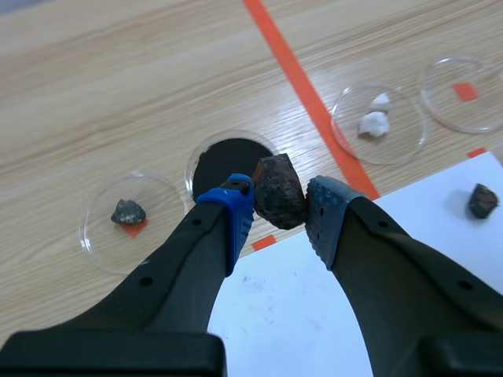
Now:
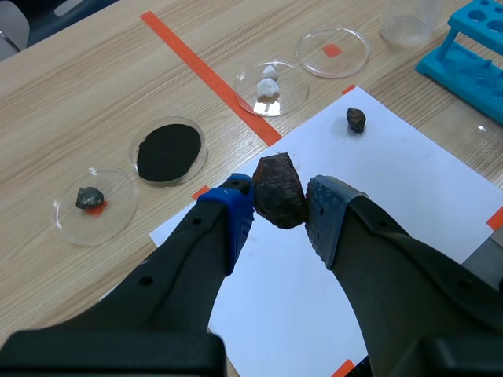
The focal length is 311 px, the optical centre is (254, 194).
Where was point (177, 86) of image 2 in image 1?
[260, 88]
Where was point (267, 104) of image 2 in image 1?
[368, 145]
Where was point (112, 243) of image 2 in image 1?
hidden
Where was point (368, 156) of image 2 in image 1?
[485, 255]
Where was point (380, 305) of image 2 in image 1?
on the gripper
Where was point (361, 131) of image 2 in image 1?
[484, 217]
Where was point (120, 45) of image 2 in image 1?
[201, 12]
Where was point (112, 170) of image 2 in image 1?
[162, 179]
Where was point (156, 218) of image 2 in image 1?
hidden
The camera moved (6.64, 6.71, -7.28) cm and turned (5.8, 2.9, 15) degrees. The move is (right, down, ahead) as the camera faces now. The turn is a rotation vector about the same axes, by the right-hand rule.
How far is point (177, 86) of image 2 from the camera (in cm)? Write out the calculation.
Match in image 1: (260, 88)
Lens distortion: small
With the camera's turn undone = (260, 88) rotated by (-5.8, -2.9, -15) degrees = (222, 126)
Disparity in x = 222 - 177 = 45 px
Pixels from centre = 222 - 254 = -32 px
Depth = (focal length · move right - pixels from centre · move ahead) / disparity = (311 · 6.64 - (-32) · (-7.28)) / 45 = (2065.04 - 232.96) / 45 = 1832.08 / 45 = 40.7 cm
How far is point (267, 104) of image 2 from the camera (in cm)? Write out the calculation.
Match in image 1: (368, 145)
Lens distortion: small
With the camera's turn undone = (368, 145) rotated by (-5.8, -2.9, -15) degrees = (337, 152)
Disparity in x = 337 - 267 = 70 px
Pixels from centre = 337 - 254 = 83 px
Depth = (focal length · move right - pixels from centre · move ahead) / disparity = (311 · 6.64 - 83 · (-7.28)) / 70 = (2065.04 - (-604.24)) / 70 = 2669.28 / 70 = 38.1 cm
